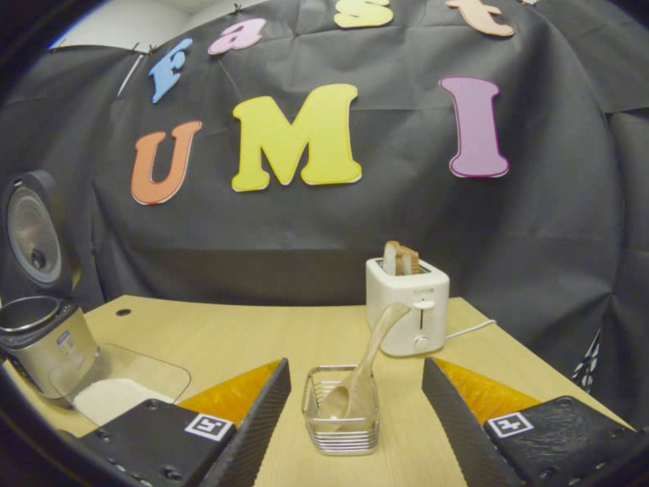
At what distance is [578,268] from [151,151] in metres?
1.411

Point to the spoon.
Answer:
(362, 363)

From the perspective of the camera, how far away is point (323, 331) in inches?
22.06

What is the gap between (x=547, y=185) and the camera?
50.2 cm

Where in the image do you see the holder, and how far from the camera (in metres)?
(340,427), 0.192 metres

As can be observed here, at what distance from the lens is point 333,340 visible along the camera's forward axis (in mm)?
516

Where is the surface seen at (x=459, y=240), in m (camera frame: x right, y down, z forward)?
(0.328, -0.015, 0.604)

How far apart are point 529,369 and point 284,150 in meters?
0.754

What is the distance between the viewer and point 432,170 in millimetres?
570

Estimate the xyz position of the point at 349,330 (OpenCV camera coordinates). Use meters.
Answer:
(0.053, 0.212, 0.556)

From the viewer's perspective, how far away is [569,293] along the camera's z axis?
19.30 inches

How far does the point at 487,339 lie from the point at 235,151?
0.813 m

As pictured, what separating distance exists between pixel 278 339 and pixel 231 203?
42.8 cm

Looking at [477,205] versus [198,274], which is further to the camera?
[198,274]

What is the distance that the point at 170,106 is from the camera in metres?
0.769

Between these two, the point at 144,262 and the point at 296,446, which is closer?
the point at 296,446

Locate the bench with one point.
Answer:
(222, 339)

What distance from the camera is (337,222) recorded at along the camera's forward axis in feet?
2.128

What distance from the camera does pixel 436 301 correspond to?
1.319 ft

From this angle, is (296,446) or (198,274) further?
(198,274)
